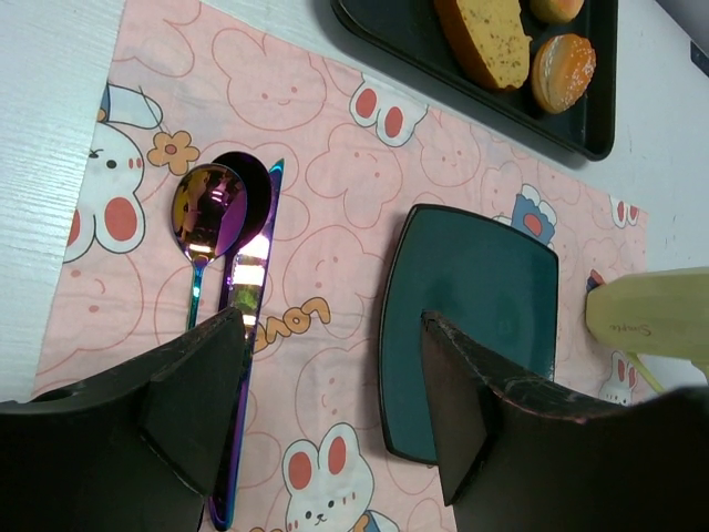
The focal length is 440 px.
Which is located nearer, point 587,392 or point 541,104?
point 541,104

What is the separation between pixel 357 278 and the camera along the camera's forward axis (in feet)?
0.96

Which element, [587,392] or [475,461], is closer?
[475,461]

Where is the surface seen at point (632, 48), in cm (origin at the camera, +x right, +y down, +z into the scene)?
(35.2, -27.3, 53.0)

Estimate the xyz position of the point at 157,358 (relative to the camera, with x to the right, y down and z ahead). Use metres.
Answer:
(-0.042, 0.020, 0.097)

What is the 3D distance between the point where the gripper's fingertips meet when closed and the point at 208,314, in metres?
0.12

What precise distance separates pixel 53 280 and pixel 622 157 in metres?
0.56

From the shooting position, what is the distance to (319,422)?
0.27 m

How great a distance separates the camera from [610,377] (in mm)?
446

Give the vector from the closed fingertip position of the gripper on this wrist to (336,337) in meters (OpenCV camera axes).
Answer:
(-0.001, 0.027, 0.132)

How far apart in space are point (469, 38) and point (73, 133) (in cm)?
29.0

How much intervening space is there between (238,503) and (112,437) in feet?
0.68

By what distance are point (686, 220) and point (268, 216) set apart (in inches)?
23.16

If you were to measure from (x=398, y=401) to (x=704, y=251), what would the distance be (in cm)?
56.7

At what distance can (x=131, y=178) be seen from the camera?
0.23m

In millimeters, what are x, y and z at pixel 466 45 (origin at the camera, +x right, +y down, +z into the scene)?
(97, -180, 347)

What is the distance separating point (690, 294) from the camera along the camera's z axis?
0.35 m

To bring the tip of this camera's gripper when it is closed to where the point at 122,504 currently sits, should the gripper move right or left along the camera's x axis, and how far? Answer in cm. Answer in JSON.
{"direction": "left", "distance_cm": 3.3}

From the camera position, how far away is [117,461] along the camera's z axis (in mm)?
68

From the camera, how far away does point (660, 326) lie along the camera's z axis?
364mm

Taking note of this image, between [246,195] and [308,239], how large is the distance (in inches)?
2.11

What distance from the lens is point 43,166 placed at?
0.21 m

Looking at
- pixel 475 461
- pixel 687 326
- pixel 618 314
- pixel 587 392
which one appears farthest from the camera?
pixel 587 392

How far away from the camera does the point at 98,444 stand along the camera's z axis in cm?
6.3

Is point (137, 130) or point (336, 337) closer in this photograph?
point (137, 130)

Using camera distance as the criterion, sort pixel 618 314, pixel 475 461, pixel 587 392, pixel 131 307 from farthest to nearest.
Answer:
pixel 587 392 → pixel 618 314 → pixel 131 307 → pixel 475 461

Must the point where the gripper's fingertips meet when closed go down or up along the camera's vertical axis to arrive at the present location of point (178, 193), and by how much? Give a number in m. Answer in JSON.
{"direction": "up", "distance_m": 0.057}
